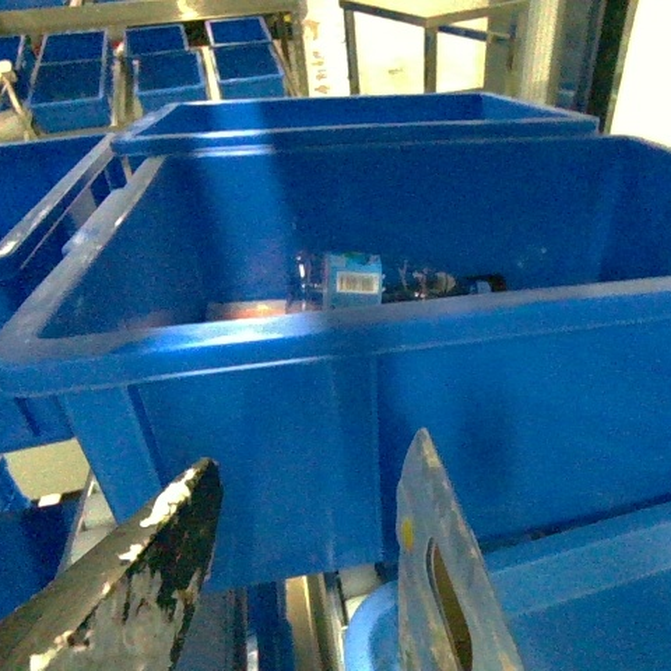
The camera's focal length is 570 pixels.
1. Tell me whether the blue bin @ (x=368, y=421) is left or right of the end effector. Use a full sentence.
To grasp the blue bin @ (x=368, y=421), the jaws have to slide left.
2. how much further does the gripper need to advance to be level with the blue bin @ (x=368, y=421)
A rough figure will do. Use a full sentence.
To be level with the blue bin @ (x=368, y=421), the gripper must still advance 13 centimetres.
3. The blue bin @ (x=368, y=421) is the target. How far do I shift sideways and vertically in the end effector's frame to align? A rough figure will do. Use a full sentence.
The alignment correction needed for the blue bin @ (x=368, y=421) in the gripper's frame is 3 centimetres left and 9 centimetres down.
